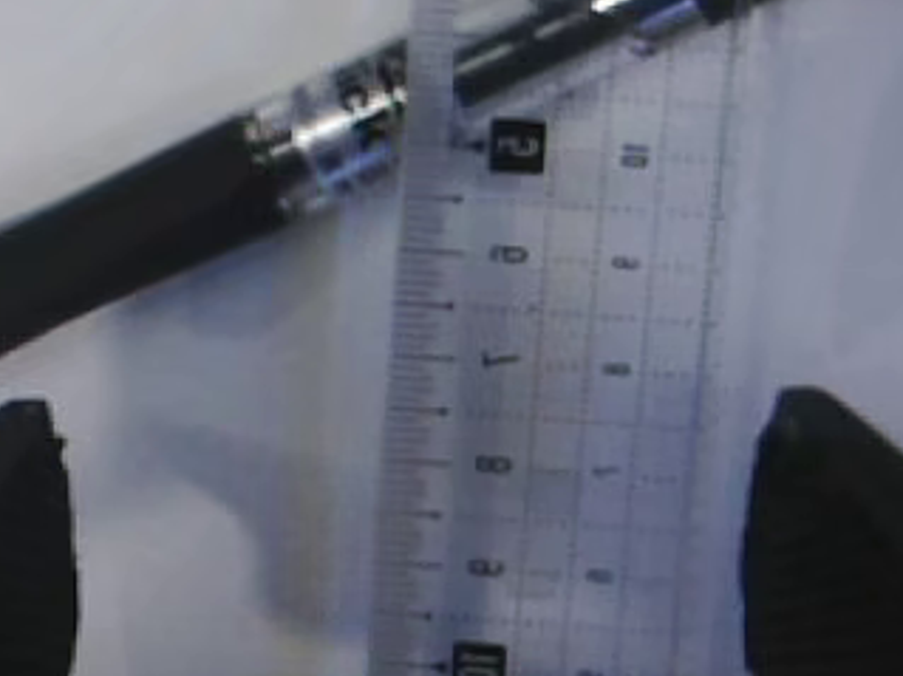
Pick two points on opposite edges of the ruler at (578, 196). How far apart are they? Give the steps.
Physical span: about 3.1 cm
Endpoints: (406, 186), (731, 205)
Span in pixels = sqrt((731 - 406)^2 + (205 - 186)^2) = 326 px
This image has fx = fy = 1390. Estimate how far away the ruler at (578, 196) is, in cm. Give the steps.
Distance from the camera = focal length * physical span / span in pixels = 1390 * 3.1 / 326 = 13.2 cm
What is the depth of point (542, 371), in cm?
13.0
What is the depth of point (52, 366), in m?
0.141
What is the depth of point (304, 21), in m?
0.136
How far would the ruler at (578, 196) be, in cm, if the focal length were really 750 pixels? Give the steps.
Distance from the camera = focal length * physical span / span in pixels = 750 * 3.1 / 326 = 7.1 cm
